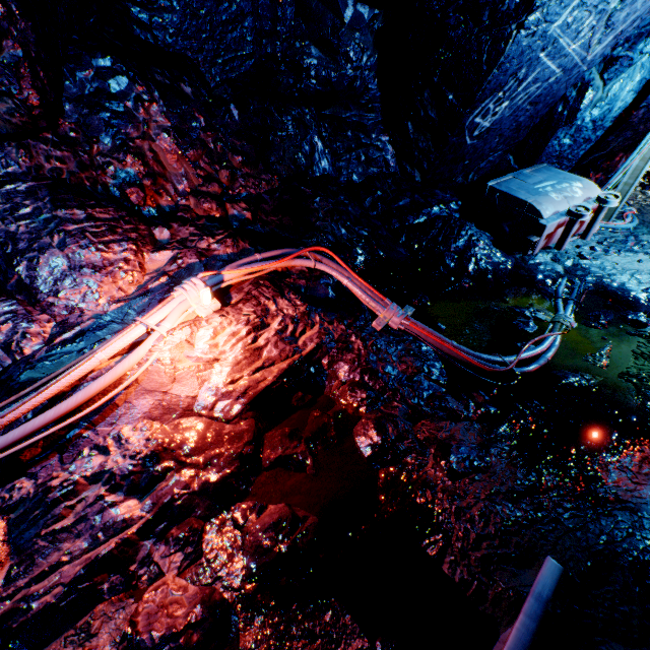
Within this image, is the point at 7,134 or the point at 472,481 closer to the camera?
the point at 472,481

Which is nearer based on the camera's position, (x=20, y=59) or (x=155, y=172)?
(x=20, y=59)

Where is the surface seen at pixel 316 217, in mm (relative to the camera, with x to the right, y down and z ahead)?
(-105, -1298, 3936)

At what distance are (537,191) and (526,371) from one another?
10.6 feet

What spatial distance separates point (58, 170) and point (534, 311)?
4976 millimetres

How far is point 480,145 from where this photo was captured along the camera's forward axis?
5066mm

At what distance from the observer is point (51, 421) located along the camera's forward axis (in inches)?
78.9

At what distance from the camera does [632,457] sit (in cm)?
230

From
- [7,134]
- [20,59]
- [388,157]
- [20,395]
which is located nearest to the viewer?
[20,395]

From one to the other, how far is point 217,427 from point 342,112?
4.10m

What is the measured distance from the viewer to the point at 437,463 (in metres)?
2.27

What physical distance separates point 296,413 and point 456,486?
4.14 ft

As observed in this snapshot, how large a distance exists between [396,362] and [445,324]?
3.31 ft

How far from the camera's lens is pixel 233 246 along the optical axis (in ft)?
10.6

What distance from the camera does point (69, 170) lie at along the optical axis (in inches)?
115

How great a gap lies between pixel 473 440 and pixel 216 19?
14.1ft

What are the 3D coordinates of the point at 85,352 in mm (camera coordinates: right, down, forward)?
(-1791, 209, 2434)

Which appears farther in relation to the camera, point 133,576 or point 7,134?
point 7,134

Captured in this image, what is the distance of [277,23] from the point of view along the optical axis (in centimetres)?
316

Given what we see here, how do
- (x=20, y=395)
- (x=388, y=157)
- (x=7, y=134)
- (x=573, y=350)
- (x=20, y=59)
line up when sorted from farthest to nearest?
(x=388, y=157) → (x=573, y=350) → (x=7, y=134) → (x=20, y=59) → (x=20, y=395)

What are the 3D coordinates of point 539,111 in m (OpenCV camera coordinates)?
(3.21, -3.20, 4.86)

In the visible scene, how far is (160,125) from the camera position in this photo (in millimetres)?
3168

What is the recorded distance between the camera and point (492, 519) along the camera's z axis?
1978mm
